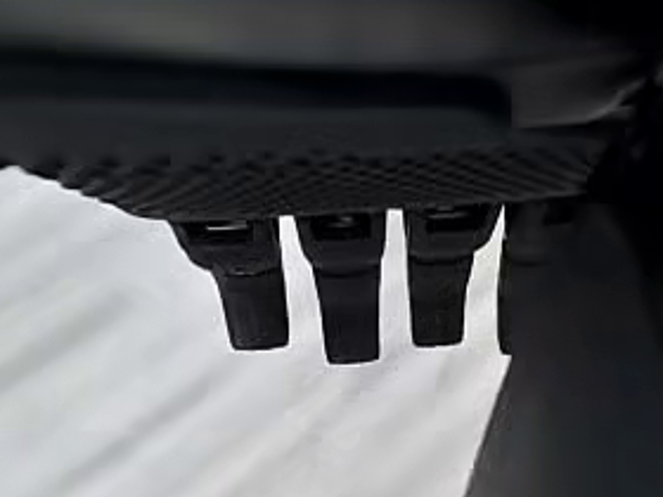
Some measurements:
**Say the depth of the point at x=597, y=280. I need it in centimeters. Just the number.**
6.5

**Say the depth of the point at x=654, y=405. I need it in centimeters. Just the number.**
5.8

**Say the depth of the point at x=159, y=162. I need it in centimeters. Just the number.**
7.5

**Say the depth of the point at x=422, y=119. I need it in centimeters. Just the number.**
6.4

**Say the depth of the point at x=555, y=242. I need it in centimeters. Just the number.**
8.1

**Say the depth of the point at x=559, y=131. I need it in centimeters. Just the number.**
6.4

